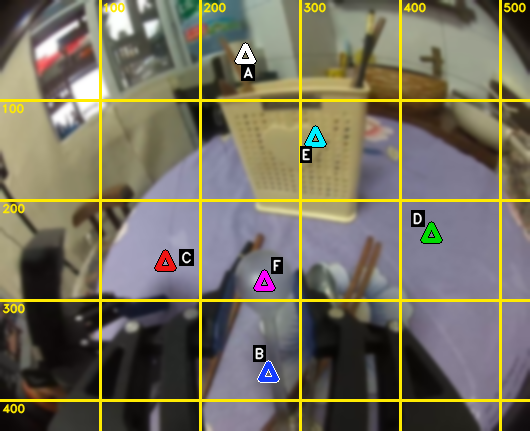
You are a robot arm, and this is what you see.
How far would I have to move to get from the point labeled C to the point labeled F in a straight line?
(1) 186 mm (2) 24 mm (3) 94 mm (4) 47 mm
(1)
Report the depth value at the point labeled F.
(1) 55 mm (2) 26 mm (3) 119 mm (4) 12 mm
(3)
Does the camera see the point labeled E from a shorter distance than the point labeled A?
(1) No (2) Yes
(2)
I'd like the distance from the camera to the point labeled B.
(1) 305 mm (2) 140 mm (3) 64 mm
(2)
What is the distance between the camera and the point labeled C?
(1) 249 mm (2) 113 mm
(1)
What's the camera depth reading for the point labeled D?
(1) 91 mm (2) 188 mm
(2)
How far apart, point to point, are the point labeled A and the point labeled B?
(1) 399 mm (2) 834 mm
(2)
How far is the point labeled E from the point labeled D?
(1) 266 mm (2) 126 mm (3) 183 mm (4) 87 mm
(3)
